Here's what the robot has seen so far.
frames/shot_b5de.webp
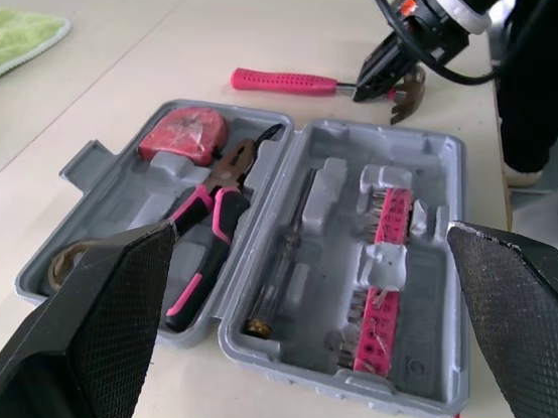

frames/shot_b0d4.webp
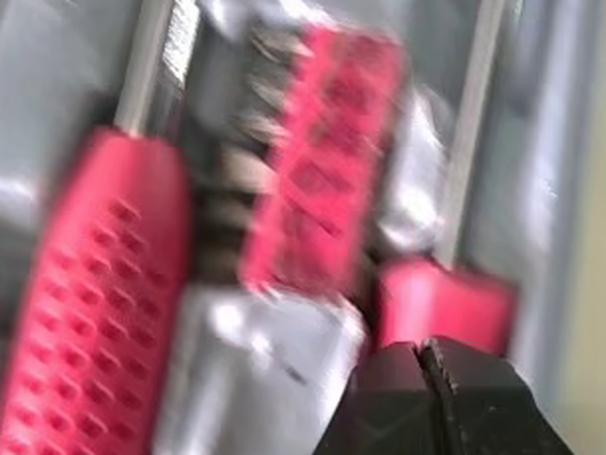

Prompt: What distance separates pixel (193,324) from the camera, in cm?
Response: 12.5 cm

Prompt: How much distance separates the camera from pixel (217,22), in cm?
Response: 14.0 cm

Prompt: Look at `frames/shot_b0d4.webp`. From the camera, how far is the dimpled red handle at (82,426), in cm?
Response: 11.3 cm

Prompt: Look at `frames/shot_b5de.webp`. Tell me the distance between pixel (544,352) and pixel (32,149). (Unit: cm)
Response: 38.9 cm

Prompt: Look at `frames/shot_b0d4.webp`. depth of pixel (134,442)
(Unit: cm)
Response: 11.5 cm

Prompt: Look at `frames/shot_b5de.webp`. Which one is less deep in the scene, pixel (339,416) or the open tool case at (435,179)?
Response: pixel (339,416)

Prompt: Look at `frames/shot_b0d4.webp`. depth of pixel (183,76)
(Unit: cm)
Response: 13.7 cm

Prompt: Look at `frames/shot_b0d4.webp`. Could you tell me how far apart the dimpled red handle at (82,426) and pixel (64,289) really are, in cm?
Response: 2.1 cm

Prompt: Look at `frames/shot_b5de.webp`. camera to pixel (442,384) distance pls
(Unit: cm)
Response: 18.9 cm

